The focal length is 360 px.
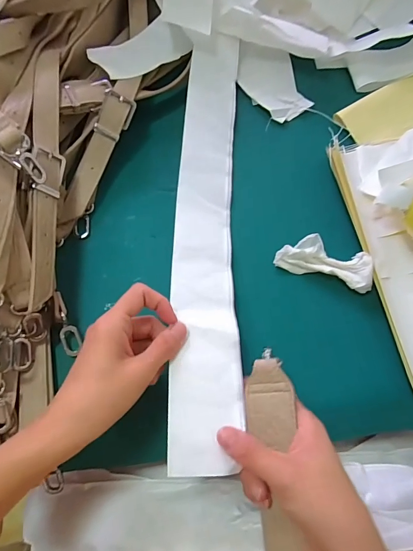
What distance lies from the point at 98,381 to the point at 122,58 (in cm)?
38.9

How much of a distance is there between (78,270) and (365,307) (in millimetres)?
294

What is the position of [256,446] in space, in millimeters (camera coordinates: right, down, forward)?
(35, 122, 253)

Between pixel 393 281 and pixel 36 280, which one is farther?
pixel 393 281

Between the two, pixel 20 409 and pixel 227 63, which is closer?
pixel 20 409

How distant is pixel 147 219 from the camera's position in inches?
15.63

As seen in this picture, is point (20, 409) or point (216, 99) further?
point (216, 99)

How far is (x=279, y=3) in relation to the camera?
0.508 m

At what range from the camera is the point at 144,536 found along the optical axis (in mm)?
294

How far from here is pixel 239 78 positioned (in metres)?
0.462

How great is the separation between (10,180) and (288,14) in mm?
458

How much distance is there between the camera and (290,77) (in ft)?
1.535

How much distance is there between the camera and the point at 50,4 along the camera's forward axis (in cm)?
38.8

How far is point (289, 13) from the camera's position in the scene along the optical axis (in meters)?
0.510

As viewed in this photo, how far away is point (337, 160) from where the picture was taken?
1.294 feet

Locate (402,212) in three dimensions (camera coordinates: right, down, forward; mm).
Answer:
(199, -64, 362)

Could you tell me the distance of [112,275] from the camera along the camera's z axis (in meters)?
0.369

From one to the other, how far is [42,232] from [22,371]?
0.414ft

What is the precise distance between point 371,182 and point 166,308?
27.3 centimetres

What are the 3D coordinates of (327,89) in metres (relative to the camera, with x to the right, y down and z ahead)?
(0.157, -0.243, 0.464)

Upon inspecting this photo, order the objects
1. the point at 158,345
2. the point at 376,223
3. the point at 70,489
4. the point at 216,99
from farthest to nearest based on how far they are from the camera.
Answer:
the point at 216,99 > the point at 376,223 > the point at 70,489 > the point at 158,345

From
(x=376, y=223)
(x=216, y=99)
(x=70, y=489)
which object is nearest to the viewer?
(x=70, y=489)

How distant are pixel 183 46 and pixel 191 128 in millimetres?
129
